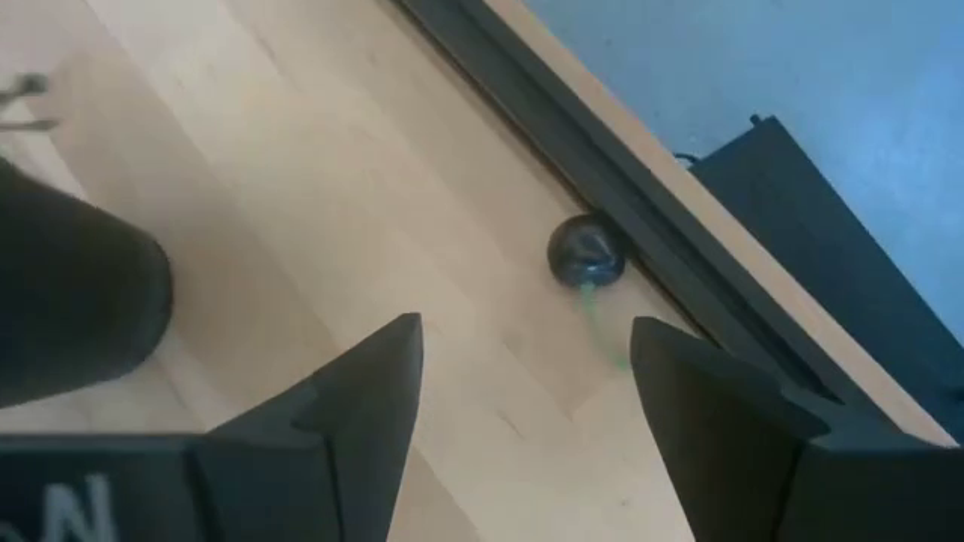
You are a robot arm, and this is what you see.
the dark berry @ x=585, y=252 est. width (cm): 2.5
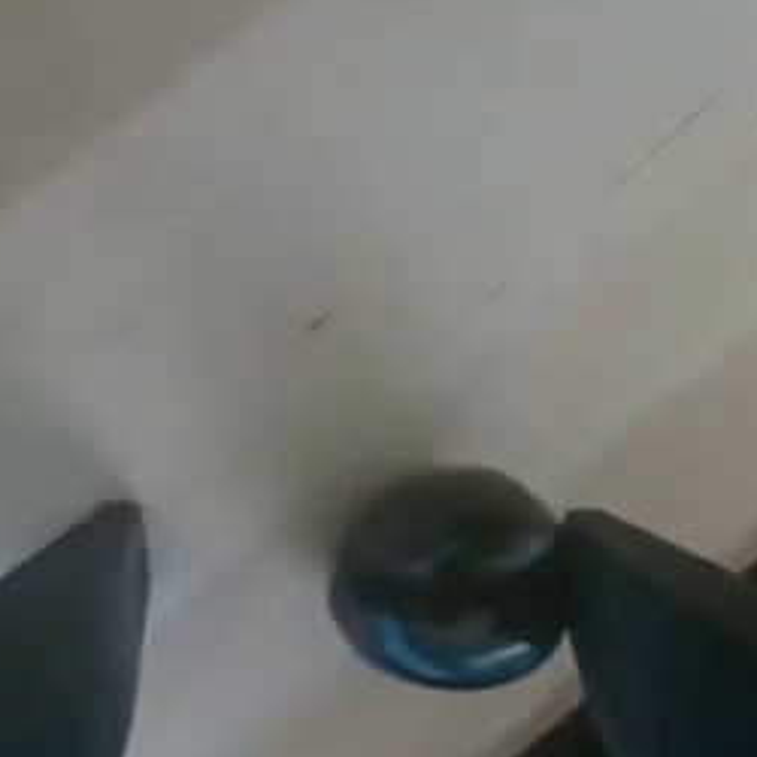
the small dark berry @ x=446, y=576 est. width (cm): 2.2
